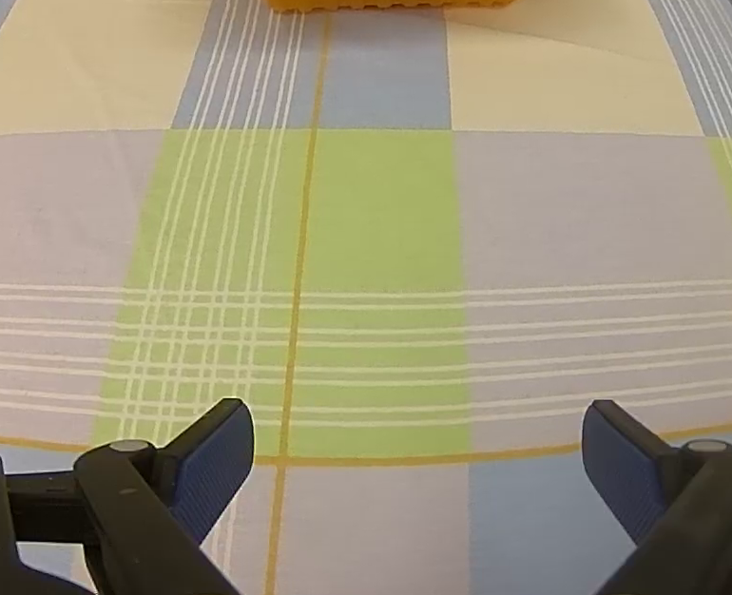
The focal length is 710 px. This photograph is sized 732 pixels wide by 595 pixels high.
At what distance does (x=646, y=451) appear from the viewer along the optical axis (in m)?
0.10

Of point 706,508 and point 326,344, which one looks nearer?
point 706,508

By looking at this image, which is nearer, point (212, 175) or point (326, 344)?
point (326, 344)

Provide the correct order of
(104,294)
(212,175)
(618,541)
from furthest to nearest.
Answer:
1. (212,175)
2. (104,294)
3. (618,541)

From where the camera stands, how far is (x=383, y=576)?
0.802ft

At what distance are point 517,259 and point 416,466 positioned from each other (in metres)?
0.11

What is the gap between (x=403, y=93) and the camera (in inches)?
14.76

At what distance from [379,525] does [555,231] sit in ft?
0.53

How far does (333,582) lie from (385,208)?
172mm

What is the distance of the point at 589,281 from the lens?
31.2 cm

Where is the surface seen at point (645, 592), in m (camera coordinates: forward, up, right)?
(0.063, -0.030, 0.028)

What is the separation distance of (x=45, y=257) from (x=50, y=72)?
138 mm

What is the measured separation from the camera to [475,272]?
31.4 centimetres

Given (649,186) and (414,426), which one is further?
(649,186)

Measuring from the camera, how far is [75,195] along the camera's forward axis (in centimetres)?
33.5

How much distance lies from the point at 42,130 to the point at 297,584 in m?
0.27

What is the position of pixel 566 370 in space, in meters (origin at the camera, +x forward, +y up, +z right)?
(0.288, -0.031, 0.083)

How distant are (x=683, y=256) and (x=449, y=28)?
19.7 cm

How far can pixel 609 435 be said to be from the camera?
0.395ft

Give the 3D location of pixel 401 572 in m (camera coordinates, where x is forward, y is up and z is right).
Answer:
(0.245, -0.101, 0.012)

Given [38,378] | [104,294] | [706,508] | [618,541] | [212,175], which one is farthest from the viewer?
[212,175]

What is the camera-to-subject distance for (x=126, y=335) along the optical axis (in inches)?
11.60

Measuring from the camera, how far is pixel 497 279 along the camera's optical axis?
31.2 cm
